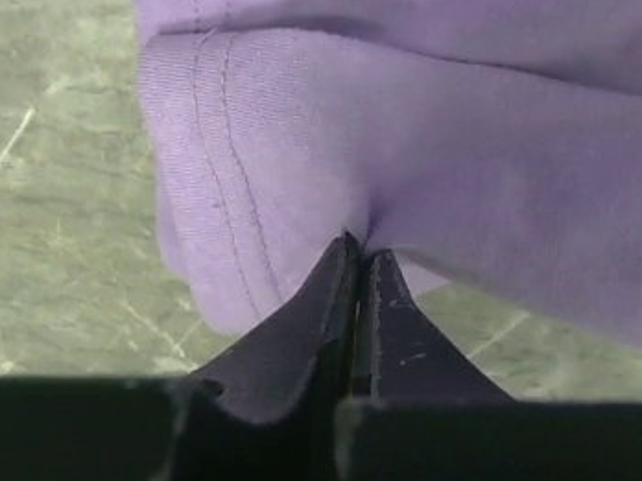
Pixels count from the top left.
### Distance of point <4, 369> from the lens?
From the lens, point <4, 369> is about 24.0 centimetres away.

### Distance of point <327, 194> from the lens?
From the lens, point <327, 194> is about 15.2 centimetres away.

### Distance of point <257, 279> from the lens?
From the lens, point <257, 279> is about 17.6 centimetres away.

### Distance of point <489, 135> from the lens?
From the lens, point <489, 135> is about 14.4 centimetres away.

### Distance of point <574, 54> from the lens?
From the lens, point <574, 54> is about 13.5 centimetres away.

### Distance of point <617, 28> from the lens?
From the lens, point <617, 28> is about 13.0 centimetres away.

